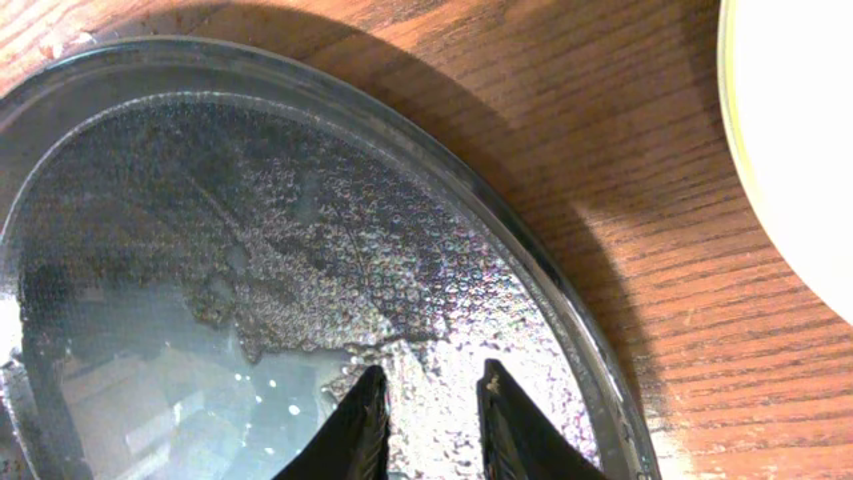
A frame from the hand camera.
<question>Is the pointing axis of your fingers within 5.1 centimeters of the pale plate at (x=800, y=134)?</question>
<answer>no</answer>
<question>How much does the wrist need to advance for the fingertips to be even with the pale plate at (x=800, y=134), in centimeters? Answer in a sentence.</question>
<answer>Projected onto the approach axis, the distance from the fingertips to the pale plate at (x=800, y=134) comes to 3.1 centimeters.</answer>
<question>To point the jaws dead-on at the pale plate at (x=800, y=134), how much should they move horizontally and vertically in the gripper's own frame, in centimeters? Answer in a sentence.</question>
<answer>To line the gripper up with the pale plate at (x=800, y=134) in its own frame, it should move 8.9 centimeters right and 5.1 centimeters up.</answer>
